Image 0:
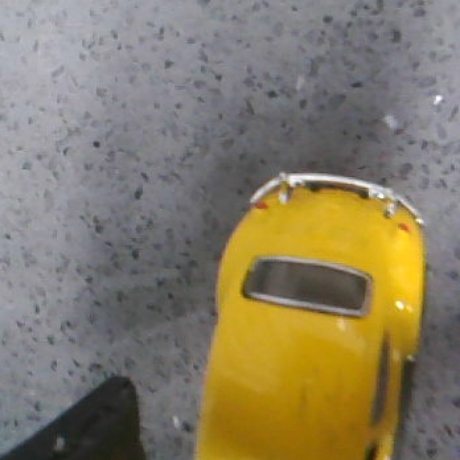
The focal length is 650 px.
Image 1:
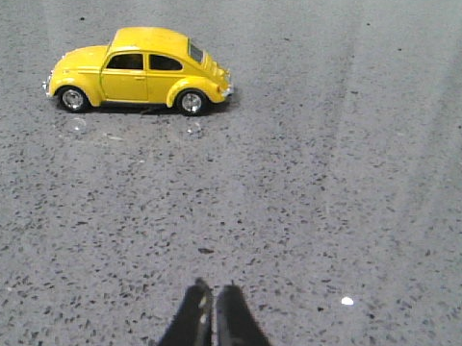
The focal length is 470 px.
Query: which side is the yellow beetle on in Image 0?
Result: Right.
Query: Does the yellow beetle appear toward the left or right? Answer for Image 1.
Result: Left.
